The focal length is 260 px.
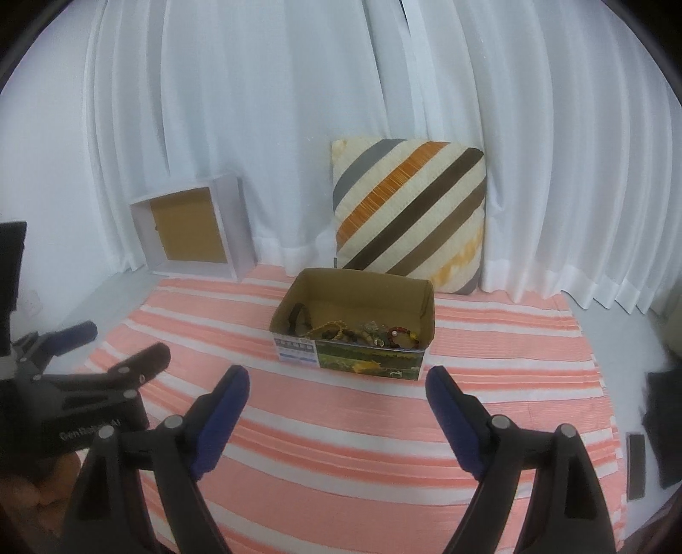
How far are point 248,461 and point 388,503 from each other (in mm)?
214

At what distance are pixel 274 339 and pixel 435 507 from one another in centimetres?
38.7

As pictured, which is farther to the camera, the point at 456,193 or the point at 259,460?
the point at 456,193

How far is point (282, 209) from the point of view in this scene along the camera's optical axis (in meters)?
0.652

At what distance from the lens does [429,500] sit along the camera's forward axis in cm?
26.0

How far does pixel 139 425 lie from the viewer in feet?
0.253

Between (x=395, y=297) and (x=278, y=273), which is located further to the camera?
(x=278, y=273)

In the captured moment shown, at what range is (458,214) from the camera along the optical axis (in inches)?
21.43

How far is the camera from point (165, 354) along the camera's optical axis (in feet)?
0.452

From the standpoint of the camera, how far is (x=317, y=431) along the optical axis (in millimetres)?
371

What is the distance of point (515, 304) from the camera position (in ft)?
1.898

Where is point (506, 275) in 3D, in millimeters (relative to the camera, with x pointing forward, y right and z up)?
(598, 459, 50)

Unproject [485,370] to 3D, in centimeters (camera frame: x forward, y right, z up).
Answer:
(43.4, 28.9, -14.8)

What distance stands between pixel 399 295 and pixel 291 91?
21.64 inches

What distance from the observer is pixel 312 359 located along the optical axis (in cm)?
46.6

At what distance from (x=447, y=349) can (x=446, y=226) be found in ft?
0.917

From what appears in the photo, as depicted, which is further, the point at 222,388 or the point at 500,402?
the point at 500,402

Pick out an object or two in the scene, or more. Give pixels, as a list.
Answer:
- open cardboard box (426,307)
